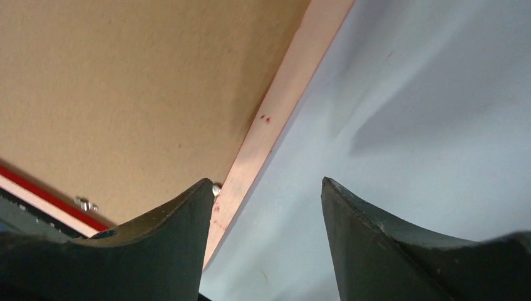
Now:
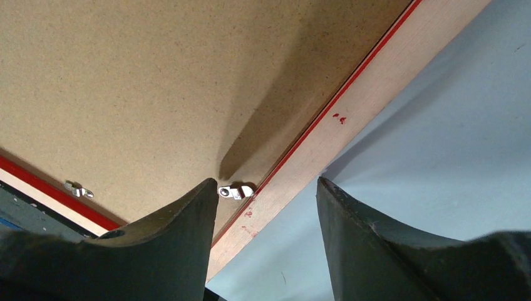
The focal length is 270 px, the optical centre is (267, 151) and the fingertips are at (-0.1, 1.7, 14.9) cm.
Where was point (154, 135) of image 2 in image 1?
[140, 150]
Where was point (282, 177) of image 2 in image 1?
[236, 172]
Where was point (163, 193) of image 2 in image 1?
[151, 200]
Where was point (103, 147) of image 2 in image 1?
[102, 164]
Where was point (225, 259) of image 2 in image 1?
[206, 255]
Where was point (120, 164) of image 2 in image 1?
[117, 177]
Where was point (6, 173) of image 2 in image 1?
[28, 194]
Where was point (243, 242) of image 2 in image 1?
[217, 236]
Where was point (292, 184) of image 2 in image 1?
[244, 177]
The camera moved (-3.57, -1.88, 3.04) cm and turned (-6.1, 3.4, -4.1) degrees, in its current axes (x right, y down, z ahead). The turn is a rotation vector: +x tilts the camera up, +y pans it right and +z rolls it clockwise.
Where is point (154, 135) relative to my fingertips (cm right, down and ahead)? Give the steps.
In image 1: (140, 150)
Lens distortion: small
Without the rotation = (140, 150) rotated by (6.1, -3.4, 4.1) degrees = (120, 111)
Disparity in x = 120 - 154 = -34 px
Pixels from centre = 120 - 267 = -147 px
Depth = (focal length * move right - pixels from centre * move ahead) / disparity = (270 * (-3.57) - (-147) * 3.04) / (-34) = (-963.9 - (-446.88)) / (-34) = -517.02 / (-34) = 15.2 cm
Right of the camera = (x - centre x) * depth / focal length = (154 - 267) * 15.2 / 270 = -6.4 cm
Down from the camera = (y - centre y) * depth / focal length = (135 - 151) * 15.2 / 270 = -0.9 cm
From the fingertips = (right, down, depth) - fingertips = (-6.4, -0.9, 15.2) - (-0.1, 1.7, 14.9) = (-6.3, -2.6, 0.3) cm
Between the fingers? no
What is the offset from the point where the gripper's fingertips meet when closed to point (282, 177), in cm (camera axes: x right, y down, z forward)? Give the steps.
In image 1: (236, 172)
Lens distortion: small
Without the rotation = (236, 172) rotated by (6.1, -3.4, 4.1) degrees = (219, 140)
Disparity in x = 219 - 282 = -63 px
Pixels from centre = 219 - 267 = -48 px
Depth = (focal length * move right - pixels from centre * move ahead) / disparity = (270 * (-3.57) - (-48) * 3.04) / (-63) = (-963.9 - (-145.92)) / (-63) = -817.98 / (-63) = 13.0 cm
Right of the camera = (x - centre x) * depth / focal length = (282 - 267) * 13.0 / 270 = 0.7 cm
Down from the camera = (y - centre y) * depth / focal length = (177 - 151) * 13.0 / 270 = 1.3 cm
From the fingertips = (right, down, depth) - fingertips = (0.7, 1.3, 13.0) - (-0.1, 1.7, 14.9) = (0.8, -0.4, -1.9) cm
Between the fingers? no
